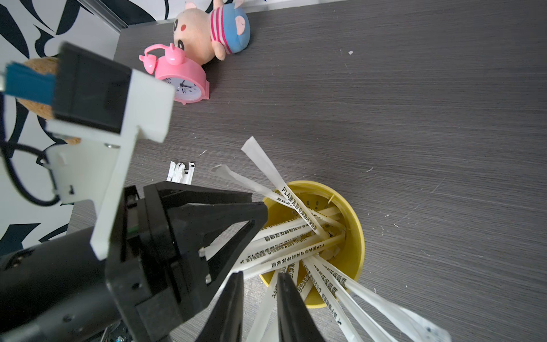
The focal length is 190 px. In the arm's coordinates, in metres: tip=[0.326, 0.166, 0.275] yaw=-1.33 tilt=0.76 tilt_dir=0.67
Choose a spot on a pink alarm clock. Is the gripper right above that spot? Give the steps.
Pink alarm clock: pixel (179, 71)
Where the gripper would land: (318, 235)
Offset right in the picture ≈ -0.234 m
Offset up in the picture ≈ 0.284 m
Picture right, in the arm's axes = (cos(yaw), sin(yaw)) = (cos(-1.33), sin(-1.33)) = (0.238, -0.971)
Picture up, in the arm's axes = (-sin(yaw), cos(yaw)) = (0.971, 0.238)
Move = offset right × picture right + offset up × picture up = -0.234 × (0.238, -0.971) + 0.284 × (0.971, 0.238) = (0.220, 0.295) m
New position = tip + move = (0.326, 0.166) + (0.220, 0.295) = (0.546, 0.461) m
Distance to move = √(0.220² + 0.295²) = 0.368 m
Lined up (within 0.02 m)? 0.368 ≥ 0.02, so no
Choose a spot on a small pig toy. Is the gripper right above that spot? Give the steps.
Small pig toy: pixel (211, 34)
Where the gripper would land: (318, 235)
Offset right in the picture ≈ -0.182 m
Offset up in the picture ≈ 0.366 m
Picture right, in the arm's axes = (cos(yaw), sin(yaw)) = (cos(-1.33), sin(-1.33)) = (0.238, -0.971)
Picture up, in the arm's axes = (-sin(yaw), cos(yaw)) = (0.971, 0.238)
Move = offset right × picture right + offset up × picture up = -0.182 × (0.238, -0.971) + 0.366 × (0.971, 0.238) = (0.312, 0.264) m
New position = tip + move = (0.326, 0.166) + (0.312, 0.264) = (0.638, 0.430) m
Distance to move = √(0.312² + 0.264²) = 0.409 m
Lined up (within 0.02 m)? 0.409 ≥ 0.02, so no
